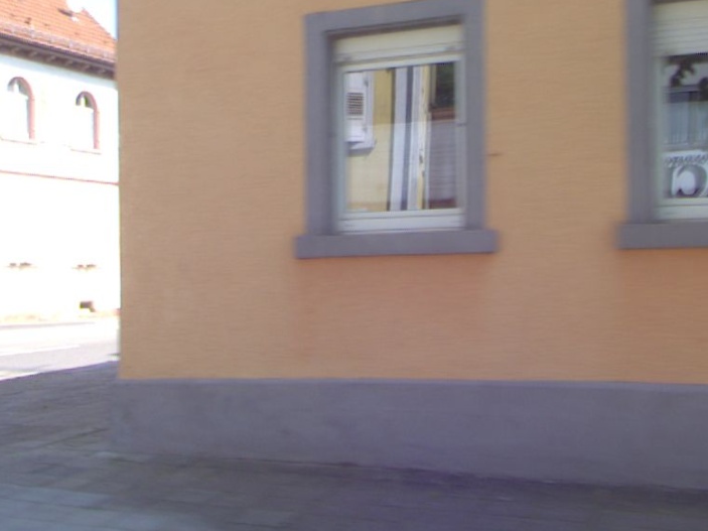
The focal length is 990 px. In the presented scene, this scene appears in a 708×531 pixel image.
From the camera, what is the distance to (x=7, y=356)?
18.9m

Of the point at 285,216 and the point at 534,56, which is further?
the point at 285,216

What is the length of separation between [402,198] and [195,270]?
1592 mm

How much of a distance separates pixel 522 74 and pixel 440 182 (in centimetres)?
93

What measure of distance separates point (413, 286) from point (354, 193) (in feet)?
2.80

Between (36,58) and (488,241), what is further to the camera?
(36,58)

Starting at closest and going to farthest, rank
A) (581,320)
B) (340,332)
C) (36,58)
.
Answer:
(581,320) → (340,332) → (36,58)

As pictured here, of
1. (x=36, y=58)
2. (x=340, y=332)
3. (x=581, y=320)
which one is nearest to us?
(x=581, y=320)

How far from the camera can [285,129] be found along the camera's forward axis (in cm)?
703

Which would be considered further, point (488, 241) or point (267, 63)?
point (267, 63)

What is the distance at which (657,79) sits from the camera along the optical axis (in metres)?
6.33

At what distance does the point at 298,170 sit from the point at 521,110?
62.5 inches

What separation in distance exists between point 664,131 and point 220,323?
3267 millimetres

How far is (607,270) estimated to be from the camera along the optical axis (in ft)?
20.9

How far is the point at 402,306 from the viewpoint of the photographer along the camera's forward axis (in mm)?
6756

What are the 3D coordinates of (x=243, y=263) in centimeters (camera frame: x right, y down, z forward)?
(-80, -1, 711)

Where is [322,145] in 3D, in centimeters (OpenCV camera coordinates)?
(-23, -81, 692)

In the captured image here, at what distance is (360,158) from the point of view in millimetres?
7142

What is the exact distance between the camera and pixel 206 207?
283 inches

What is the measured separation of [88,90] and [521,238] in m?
28.2

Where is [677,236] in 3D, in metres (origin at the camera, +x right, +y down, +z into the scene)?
(1.96, -0.17, 6.19)

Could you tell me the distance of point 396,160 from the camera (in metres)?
7.08

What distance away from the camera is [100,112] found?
108ft
